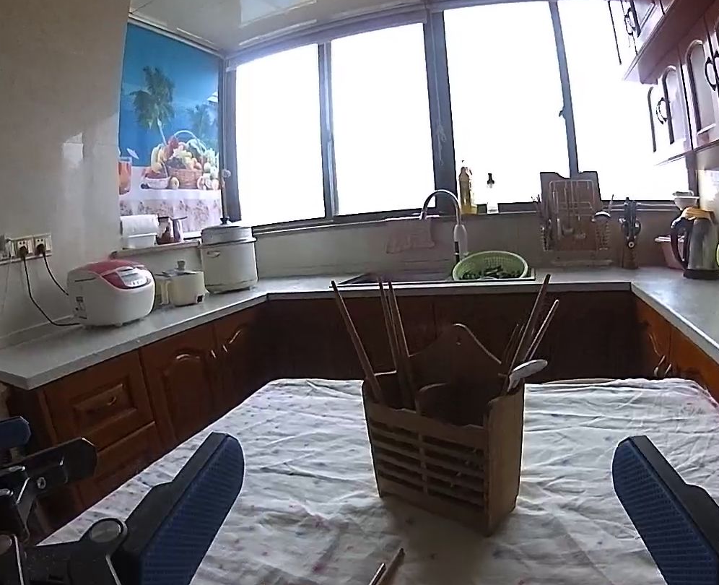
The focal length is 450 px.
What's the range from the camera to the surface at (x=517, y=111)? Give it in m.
approximately 2.067 meters

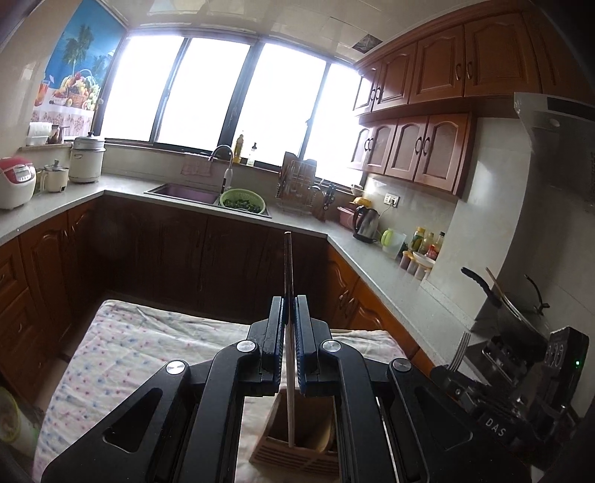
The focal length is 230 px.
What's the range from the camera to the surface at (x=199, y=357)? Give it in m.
approximately 0.390 meters

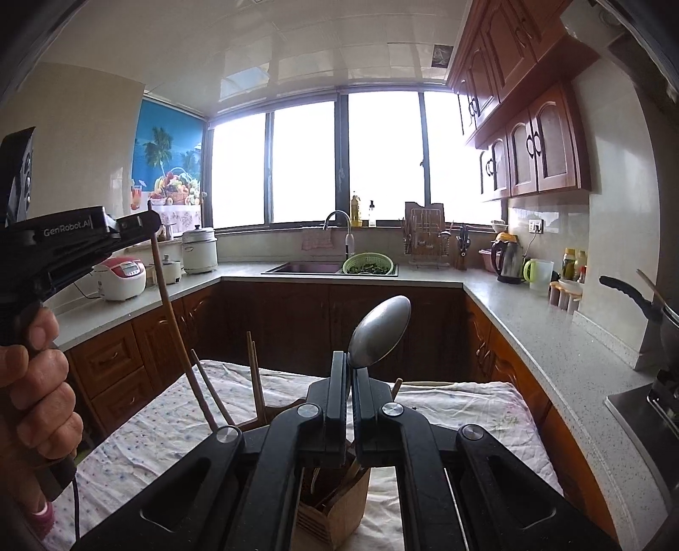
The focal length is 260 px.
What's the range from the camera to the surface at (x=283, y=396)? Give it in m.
approximately 0.504 meters

